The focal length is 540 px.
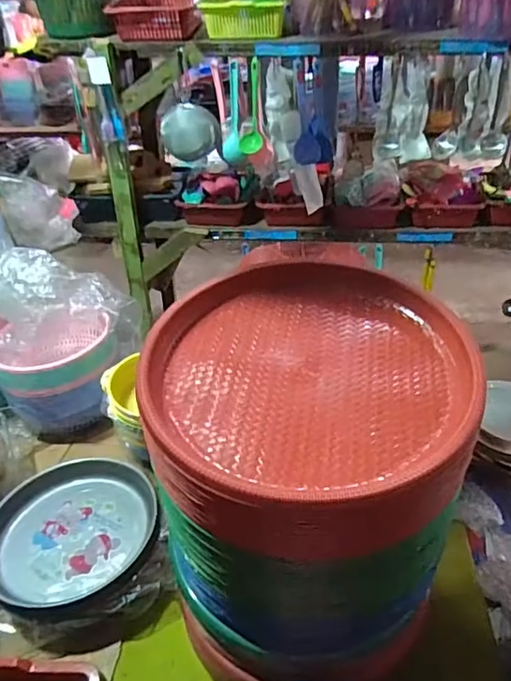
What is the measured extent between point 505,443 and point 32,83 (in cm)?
251.4

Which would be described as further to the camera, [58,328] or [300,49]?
[300,49]

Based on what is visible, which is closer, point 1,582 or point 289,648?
point 289,648

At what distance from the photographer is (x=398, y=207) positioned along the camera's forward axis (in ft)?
5.475

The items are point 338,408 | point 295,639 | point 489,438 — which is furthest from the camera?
point 489,438

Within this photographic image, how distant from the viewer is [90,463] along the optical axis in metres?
1.108

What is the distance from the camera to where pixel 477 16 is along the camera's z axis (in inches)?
51.50

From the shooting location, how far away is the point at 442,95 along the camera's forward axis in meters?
1.697

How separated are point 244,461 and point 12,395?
2.594 feet

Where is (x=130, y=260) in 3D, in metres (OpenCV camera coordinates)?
(-0.420, -0.270, 1.836)

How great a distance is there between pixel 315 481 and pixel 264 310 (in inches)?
11.10

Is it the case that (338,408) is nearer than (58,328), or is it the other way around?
(338,408)

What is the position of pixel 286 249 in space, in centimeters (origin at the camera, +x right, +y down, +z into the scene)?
(6.6, -19.3, 113.9)

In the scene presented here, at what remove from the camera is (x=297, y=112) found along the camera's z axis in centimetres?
148.0

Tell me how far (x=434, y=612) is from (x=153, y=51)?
1.454m

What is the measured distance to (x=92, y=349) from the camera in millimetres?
1168

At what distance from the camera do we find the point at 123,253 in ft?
5.958

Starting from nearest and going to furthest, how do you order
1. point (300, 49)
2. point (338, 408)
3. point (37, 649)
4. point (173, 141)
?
point (338, 408) → point (37, 649) → point (300, 49) → point (173, 141)

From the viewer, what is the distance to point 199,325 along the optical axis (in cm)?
71.7

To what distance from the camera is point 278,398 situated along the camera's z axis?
2.028 feet

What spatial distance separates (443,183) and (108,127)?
1.041 m

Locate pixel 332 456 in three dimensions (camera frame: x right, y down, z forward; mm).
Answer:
(79, 118, 545)

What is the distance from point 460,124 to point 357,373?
1117mm
